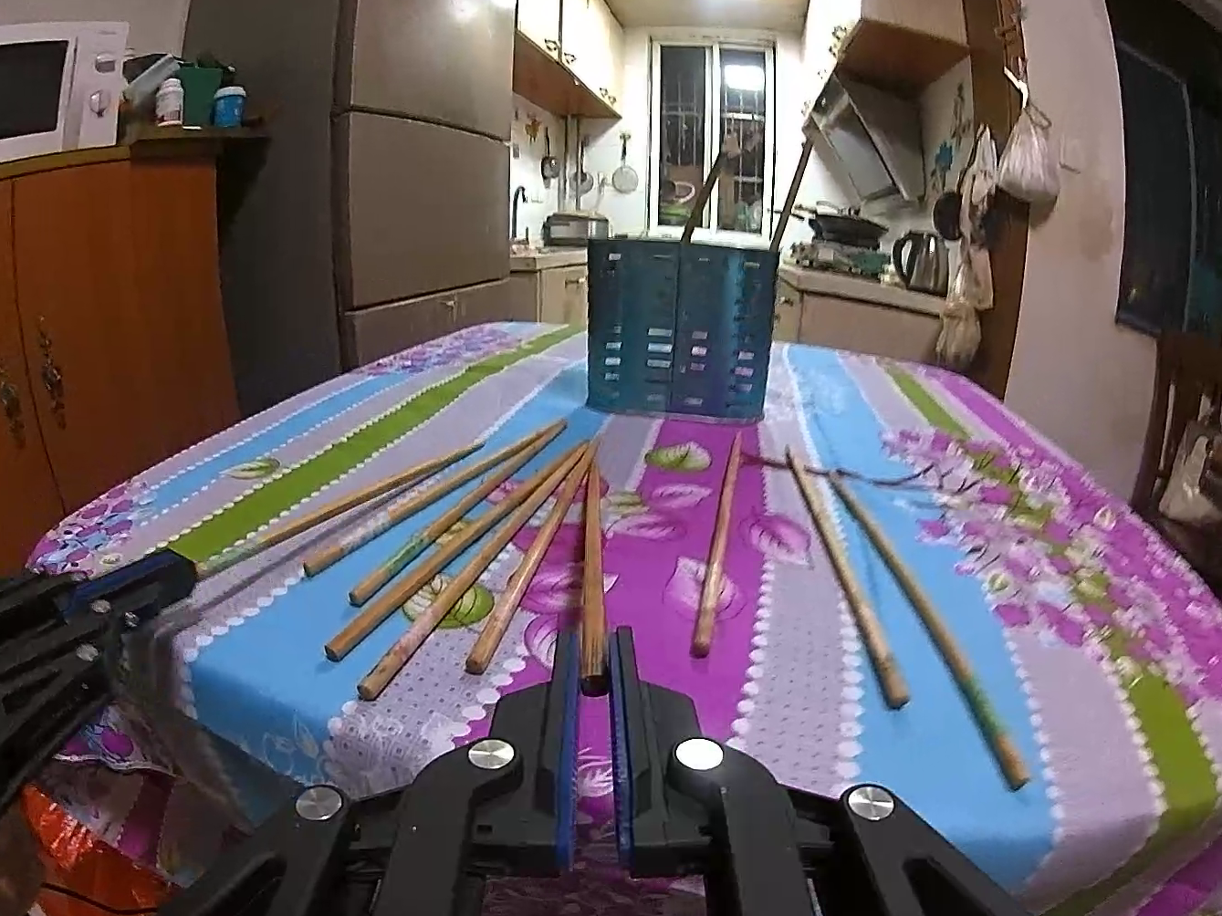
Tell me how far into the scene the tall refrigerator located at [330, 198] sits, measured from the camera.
77.1 cm.
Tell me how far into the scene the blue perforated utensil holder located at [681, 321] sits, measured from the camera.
41.1 cm.
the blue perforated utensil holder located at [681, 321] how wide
14.7 cm wide.
